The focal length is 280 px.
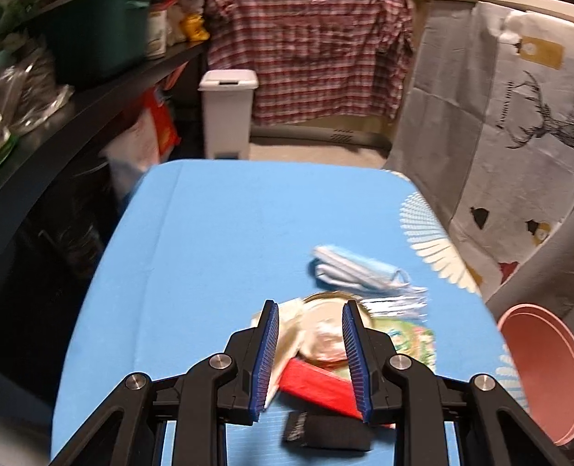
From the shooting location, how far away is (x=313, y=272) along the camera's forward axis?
1.022ft

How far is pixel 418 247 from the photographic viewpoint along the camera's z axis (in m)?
0.357

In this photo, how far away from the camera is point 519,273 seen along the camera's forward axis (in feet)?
1.447

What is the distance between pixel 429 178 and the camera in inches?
34.01

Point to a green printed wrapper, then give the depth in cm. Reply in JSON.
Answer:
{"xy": [408, 340], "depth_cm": 23.7}

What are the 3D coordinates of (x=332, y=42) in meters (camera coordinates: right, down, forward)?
(0.163, -0.753, 0.922)

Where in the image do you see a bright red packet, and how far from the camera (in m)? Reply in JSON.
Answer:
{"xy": [321, 387], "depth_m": 0.183}

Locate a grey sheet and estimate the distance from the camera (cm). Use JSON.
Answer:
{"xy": [542, 122], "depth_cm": 36.7}

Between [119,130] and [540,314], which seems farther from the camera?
[119,130]

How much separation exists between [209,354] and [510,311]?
41.8 cm

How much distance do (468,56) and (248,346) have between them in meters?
0.890

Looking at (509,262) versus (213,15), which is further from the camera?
(213,15)

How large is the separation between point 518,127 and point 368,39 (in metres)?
0.749

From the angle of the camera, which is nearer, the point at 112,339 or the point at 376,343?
the point at 376,343

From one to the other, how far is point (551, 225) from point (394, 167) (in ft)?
2.442

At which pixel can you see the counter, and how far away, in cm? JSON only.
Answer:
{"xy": [201, 260], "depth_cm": 30.7}

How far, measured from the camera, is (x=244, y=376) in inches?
2.90

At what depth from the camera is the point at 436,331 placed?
0.262 meters

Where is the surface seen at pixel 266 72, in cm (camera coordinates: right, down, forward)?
(-9.2, -63.1, 98.9)

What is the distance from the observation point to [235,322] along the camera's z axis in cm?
25.5

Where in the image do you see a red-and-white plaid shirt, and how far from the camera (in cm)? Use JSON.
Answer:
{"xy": [312, 57], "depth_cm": 96.5}

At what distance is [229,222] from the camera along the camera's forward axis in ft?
1.172

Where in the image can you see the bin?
(547,366)
